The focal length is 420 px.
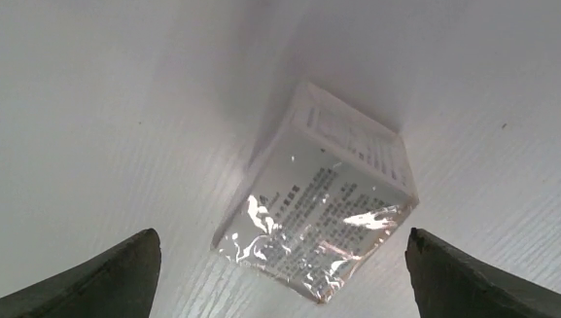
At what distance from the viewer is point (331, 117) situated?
0.150 metres

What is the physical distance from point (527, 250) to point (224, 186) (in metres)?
0.148

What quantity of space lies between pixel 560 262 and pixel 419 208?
0.075 meters

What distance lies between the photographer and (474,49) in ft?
0.522

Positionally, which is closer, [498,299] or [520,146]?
[498,299]

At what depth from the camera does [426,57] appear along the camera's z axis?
0.534ft

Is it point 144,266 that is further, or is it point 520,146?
point 520,146

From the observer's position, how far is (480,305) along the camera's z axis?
0.089 m

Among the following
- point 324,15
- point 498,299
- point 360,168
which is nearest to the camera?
point 498,299

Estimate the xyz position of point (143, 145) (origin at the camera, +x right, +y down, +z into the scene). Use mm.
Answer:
(-63, -6, 195)

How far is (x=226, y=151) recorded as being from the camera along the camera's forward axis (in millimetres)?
191

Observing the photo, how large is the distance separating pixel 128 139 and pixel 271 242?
93mm

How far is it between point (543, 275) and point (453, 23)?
0.133 m

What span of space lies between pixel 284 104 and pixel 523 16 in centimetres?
9.5

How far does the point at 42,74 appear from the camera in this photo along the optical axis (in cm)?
18.6

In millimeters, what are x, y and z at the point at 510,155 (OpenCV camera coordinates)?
(98, -2, 175)

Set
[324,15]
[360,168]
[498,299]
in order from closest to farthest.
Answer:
1. [498,299]
2. [360,168]
3. [324,15]

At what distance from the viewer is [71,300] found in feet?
0.283

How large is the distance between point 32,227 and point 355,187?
0.189 m

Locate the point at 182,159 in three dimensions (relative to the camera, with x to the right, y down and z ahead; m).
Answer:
(-0.046, 0.000, 0.196)

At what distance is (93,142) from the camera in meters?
0.198

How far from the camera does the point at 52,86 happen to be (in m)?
0.188

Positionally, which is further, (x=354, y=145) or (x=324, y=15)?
(x=324, y=15)
